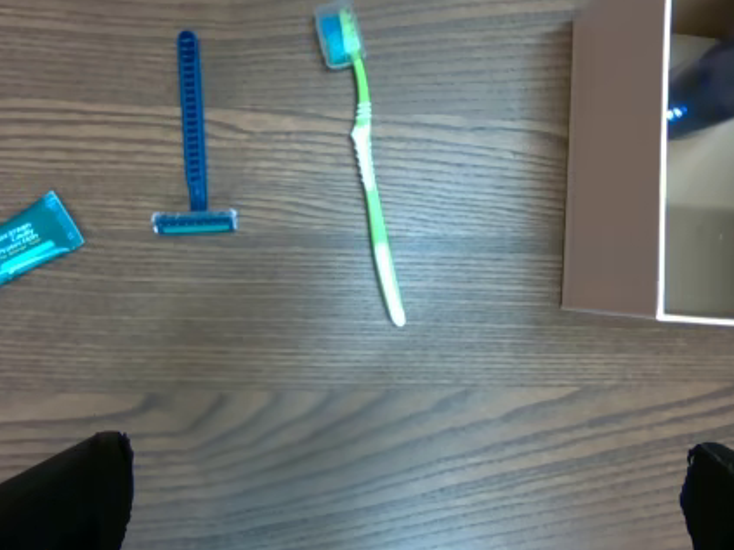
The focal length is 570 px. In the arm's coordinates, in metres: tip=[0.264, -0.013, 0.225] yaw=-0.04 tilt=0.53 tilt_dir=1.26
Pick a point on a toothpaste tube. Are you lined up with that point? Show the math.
Toothpaste tube: at (37, 235)
Where the gripper would land: (346, 342)
Offset right in the image ≈ -0.162 m
Offset up in the image ≈ 0.058 m
Image right, in the arm's axes = (cos(yaw), sin(yaw)) = (cos(-0.04), sin(-0.04)) = (0.999, -0.040)
Image up, in the arm's axes = (-sin(yaw), cos(yaw)) = (0.040, 0.999)
Move = offset right × image right + offset up × image up = -0.162 × (0.999, -0.040) + 0.058 × (0.040, 0.999) = (-0.160, 0.064) m
Target = tip + move = (0.264, -0.013) + (-0.160, 0.064) = (0.104, 0.051) m
Length of the move = √((-0.160)² + 0.064²) = 0.172 m
Lined up (within 0.02 m)? 0.172 ≥ 0.02, so no
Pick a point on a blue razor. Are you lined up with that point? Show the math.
Blue razor: at (198, 222)
Where the gripper would land: (346, 342)
Offset right in the image ≈ -0.081 m
Offset up in the image ≈ 0.066 m
Image right, in the arm's axes = (cos(yaw), sin(yaw)) = (cos(-0.04), sin(-0.04)) = (0.999, -0.040)
Image up, in the arm's axes = (-sin(yaw), cos(yaw)) = (0.040, 0.999)
Move = offset right × image right + offset up × image up = -0.081 × (0.999, -0.040) + 0.066 × (0.040, 0.999) = (-0.078, 0.069) m
Target = tip + move = (0.264, -0.013) + (-0.078, 0.069) = (0.186, 0.056) m
Length of the move = √((-0.078)² + 0.069²) = 0.104 m
Lined up (within 0.02 m)? 0.104 ≥ 0.02, so no
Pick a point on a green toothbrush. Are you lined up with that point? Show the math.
Green toothbrush: at (337, 32)
Where the gripper would land: (346, 342)
Offset right in the image ≈ -0.008 m
Offset up in the image ≈ 0.177 m
Image right, in the arm's axes = (cos(yaw), sin(yaw)) = (cos(-0.04), sin(-0.04)) = (0.999, -0.040)
Image up, in the arm's axes = (-sin(yaw), cos(yaw)) = (0.040, 0.999)
Move = offset right × image right + offset up × image up = -0.008 × (0.999, -0.040) + 0.177 × (0.040, 0.999) = (-0.001, 0.177) m
Target = tip + move = (0.264, -0.013) + (-0.001, 0.177) = (0.263, 0.164) m
Length of the move = √((-0.001)² + 0.177²) = 0.177 m
Lined up (within 0.02 m)? 0.177 ≥ 0.02, so no
